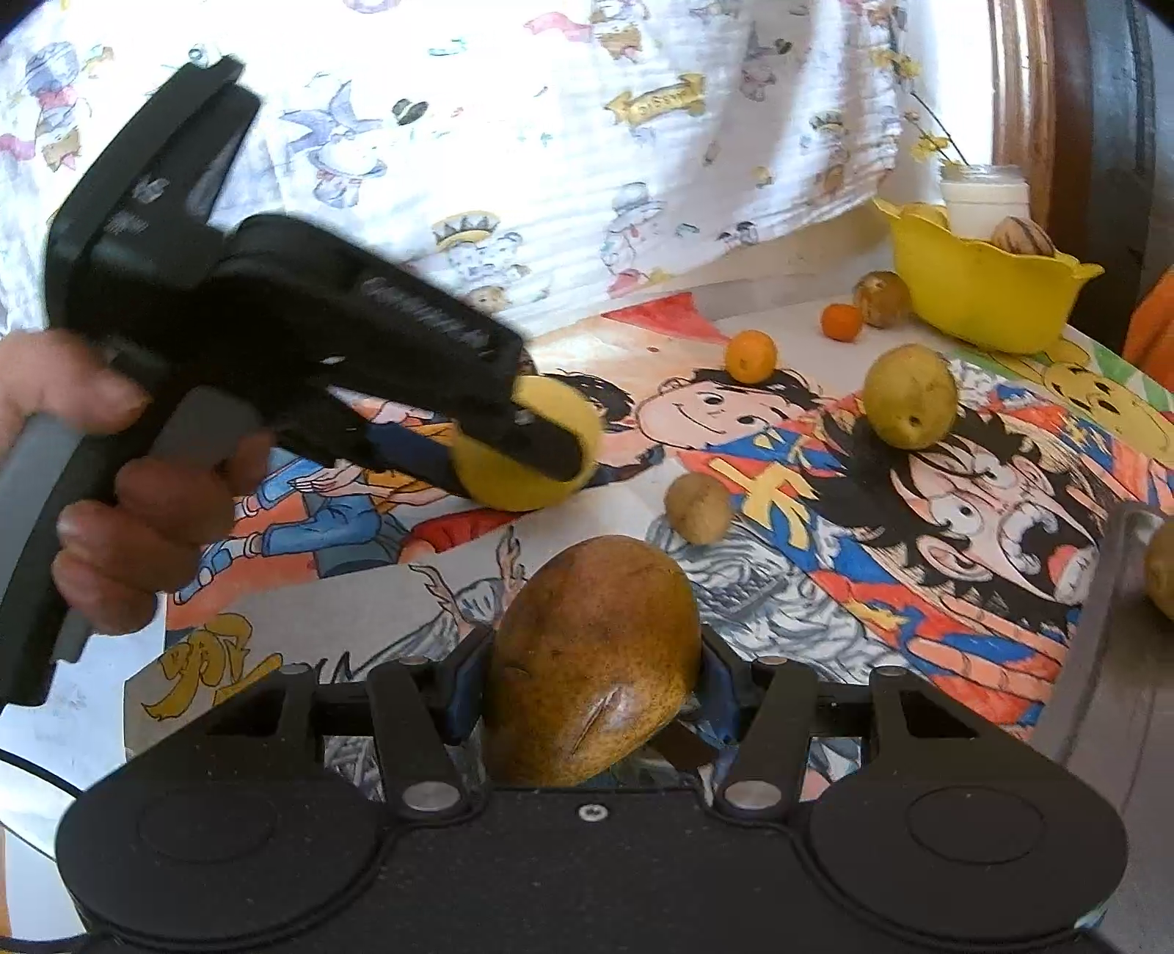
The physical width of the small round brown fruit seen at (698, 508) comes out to one inch.
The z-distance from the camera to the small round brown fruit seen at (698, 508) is eight inches.
